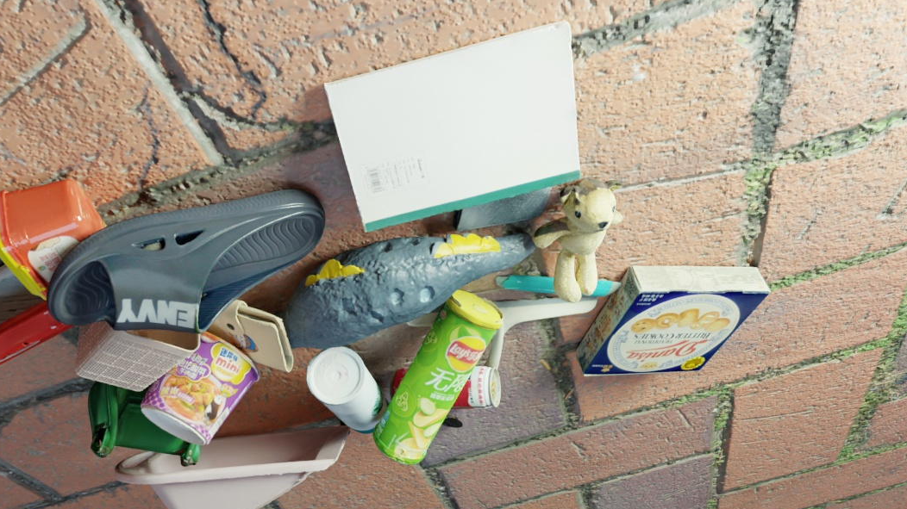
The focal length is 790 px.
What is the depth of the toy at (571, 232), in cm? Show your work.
Edges: (609, 181), (563, 300)
Actual size parallel to the image plane: about 13.6 cm
Size in pixels = sqrt((609 - 563)^2 + (300 - 181)^2) = 128 px
Depth = focal length * actual size / size in pixels = 790 * 13.6 / 128 = 83.9 cm
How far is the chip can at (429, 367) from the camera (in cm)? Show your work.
Edges: (482, 297), (388, 457)
Actual size parallel to the image plane: about 22.0 cm
Size in pixels = sqrt((482 - 388)^2 + (457 - 297)^2) = 186 px
Depth = focal length * actual size / size in pixels = 790 * 22.0 / 186 = 93.4 cm
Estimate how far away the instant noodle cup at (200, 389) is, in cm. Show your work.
Edges: (233, 346), (167, 433)
Actual size parallel to the image plane: about 12.1 cm
Size in pixels = sqrt((233 - 167)^2 + (433 - 346)^2) = 109 px
Depth = focal length * actual size / size in pixels = 790 * 12.1 / 109 = 87.7 cm
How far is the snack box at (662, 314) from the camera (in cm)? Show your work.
Edges: (579, 363), (769, 290)
Actual size parallel to the image plane: about 26.3 cm
Size in pixels = sqrt((769 - 579)^2 + (363 - 290)^2) = 204 px
Depth = focal length * actual size / size in pixels = 790 * 26.3 / 204 = 101.8 cm
